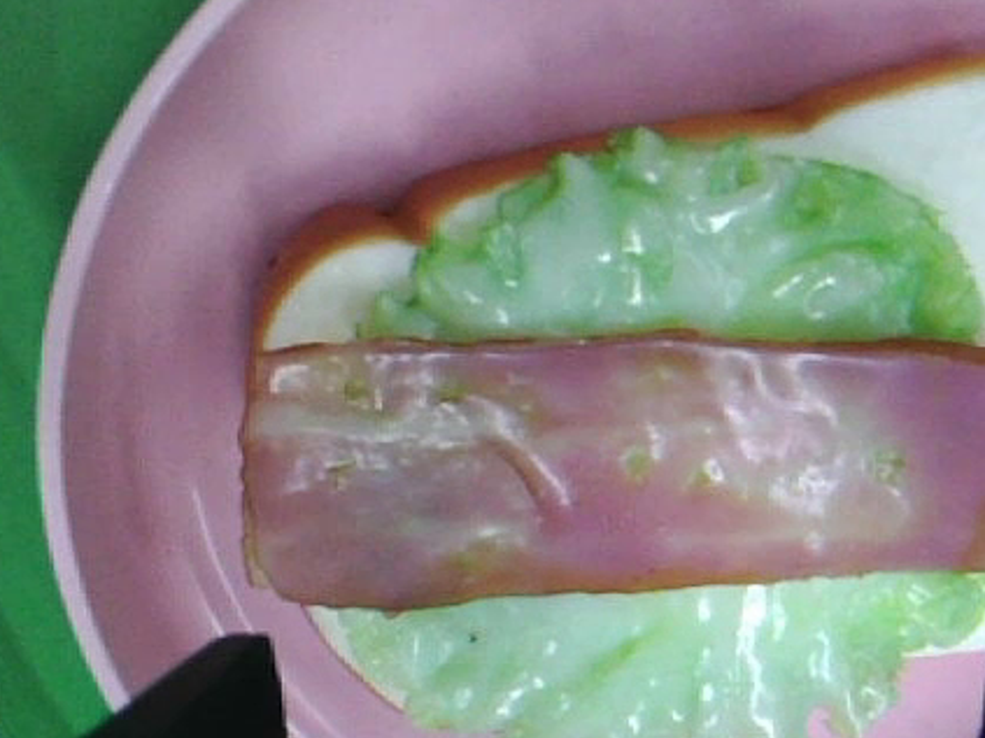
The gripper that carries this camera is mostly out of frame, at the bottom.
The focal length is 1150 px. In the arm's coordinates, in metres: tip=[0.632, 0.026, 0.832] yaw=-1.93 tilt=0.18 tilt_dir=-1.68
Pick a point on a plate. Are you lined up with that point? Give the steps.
Plate: at (394, 40)
Spot straight below the gripper: (556, 485)
Error right in the image ≈ -0.022 m
Error up in the image ≈ 0.064 m
Image right, in the arm's axes = (cos(yaw), sin(yaw)) = (cos(-1.93), sin(-1.93)) = (-0.352, -0.936)
Image up, in the arm's axes = (-sin(yaw), cos(yaw)) = (0.936, -0.352)
Move = error right · image right + error up · image up = -0.022 · (-0.352, -0.936) + 0.064 · (0.936, -0.352) = (0.068, -0.002) m
New position = tip + move = (0.632, 0.026) + (0.068, -0.002) = (0.700, 0.024) m
Length of the move = √(0.068² + (-0.002)²) = 0.068 m
Lined up (within 0.02 m)? 0.068 ≥ 0.02, so no
